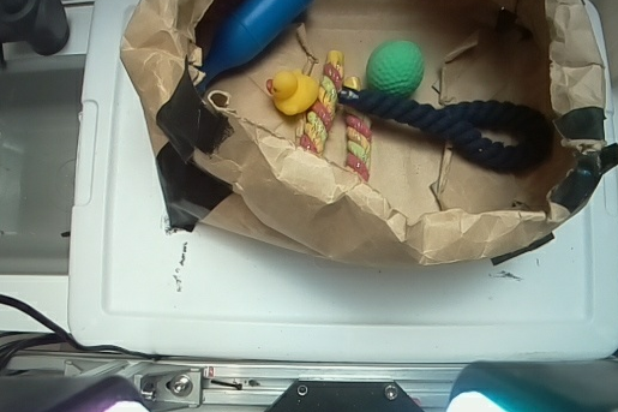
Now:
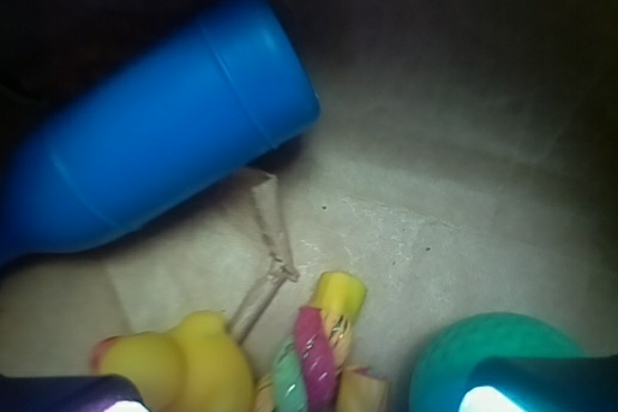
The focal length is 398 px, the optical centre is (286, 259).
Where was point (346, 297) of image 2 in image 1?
[338, 56]
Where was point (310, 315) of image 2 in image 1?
[328, 64]
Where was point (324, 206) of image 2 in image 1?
[321, 33]
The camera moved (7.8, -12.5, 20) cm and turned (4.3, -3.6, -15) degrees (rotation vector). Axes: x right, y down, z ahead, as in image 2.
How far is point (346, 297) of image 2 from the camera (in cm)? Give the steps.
Match in image 1: (338, 56)
Lens distortion: small
Without the rotation = (338, 56) rotated by (-4.3, 3.6, 15) degrees = (407, 112)
Shift in y = 112 - 297 = -185 px
Pixels from centre = 112 - 259 = -147 px
Depth = (focal length * move down - pixels from centre * move ahead) / shift = (398 * (-12.5) - (-147) * 20) / (-185) = (-4975 - (-2940)) / (-185) = -2035 / (-185) = 11.0 cm
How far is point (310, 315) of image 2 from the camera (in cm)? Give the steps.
Match in image 1: (328, 64)
Lens distortion: small
Without the rotation = (328, 64) rotated by (-4.3, 3.6, 15) degrees = (396, 117)
Shift in y = 117 - 315 = -198 px
Pixels from centre = 117 - 259 = -142 px
Depth = (focal length * move down - pixels from centre * move ahead) / shift = (398 * (-12.5) - (-142) * 20) / (-198) = (-4975 - (-2840)) / (-198) = -2135 / (-198) = 10.8 cm
